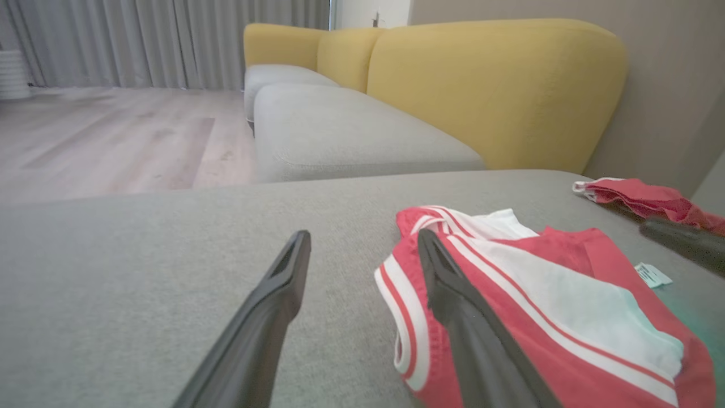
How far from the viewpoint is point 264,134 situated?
0.74 metres

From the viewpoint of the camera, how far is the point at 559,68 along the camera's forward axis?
604 mm

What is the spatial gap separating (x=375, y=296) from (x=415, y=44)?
3.810 feet

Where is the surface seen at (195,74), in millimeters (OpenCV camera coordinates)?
(-1799, -1531, 2921)

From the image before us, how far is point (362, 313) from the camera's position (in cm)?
19.1

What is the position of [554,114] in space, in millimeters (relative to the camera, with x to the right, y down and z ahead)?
(458, -243, 645)

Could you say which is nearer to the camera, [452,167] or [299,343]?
[299,343]

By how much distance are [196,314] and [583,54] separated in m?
0.85

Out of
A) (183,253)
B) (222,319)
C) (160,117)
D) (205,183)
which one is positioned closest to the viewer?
(222,319)

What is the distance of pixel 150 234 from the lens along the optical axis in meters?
0.24

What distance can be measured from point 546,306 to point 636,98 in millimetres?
862

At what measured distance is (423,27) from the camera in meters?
1.11

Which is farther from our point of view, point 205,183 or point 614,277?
point 205,183

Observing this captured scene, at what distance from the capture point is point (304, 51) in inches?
94.33

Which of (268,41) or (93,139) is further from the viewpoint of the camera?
(268,41)

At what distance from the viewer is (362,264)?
23.1cm

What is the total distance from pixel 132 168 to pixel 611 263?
5.139 ft

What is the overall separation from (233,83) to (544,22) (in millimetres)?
3261

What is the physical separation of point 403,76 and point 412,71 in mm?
66

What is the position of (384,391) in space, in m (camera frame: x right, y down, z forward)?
(0.012, 0.097, 0.152)

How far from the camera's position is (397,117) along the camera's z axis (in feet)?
2.91

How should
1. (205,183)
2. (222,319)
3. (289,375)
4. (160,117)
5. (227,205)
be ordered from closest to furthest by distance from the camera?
(289,375) < (222,319) < (227,205) < (205,183) < (160,117)

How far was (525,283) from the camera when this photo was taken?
0.18m
